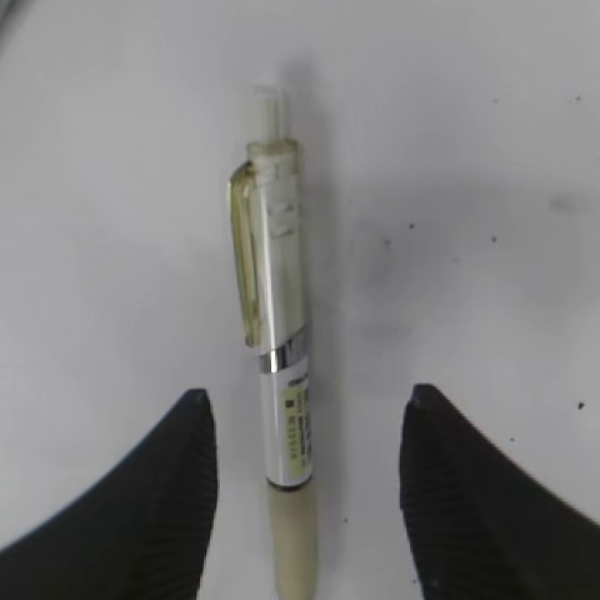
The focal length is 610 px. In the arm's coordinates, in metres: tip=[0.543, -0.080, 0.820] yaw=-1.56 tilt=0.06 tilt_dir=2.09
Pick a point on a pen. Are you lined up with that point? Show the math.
Pen: pixel (263, 188)
Spot straight below the gripper: (308, 344)
Offset right in the image ≈ -0.010 m
Offset up in the image ≈ 0.037 m
Image right, in the arm's axes = (cos(yaw), sin(yaw)) = (cos(-1.56), sin(-1.56)) = (0.011, -1.000)
Image up, in the arm's axes = (-sin(yaw), cos(yaw)) = (1.000, 0.011)
Move = offset right × image right + offset up × image up = -0.010 × (0.011, -1.000) + 0.037 × (1.000, 0.011) = (0.037, 0.010) m
Target = tip + move = (0.543, -0.080) + (0.037, 0.010) = (0.580, -0.070) m
Length of the move = √(0.037² + 0.010²) = 0.038 m
Lined up (within 0.02 m)? 0.038 ≥ 0.02, so no
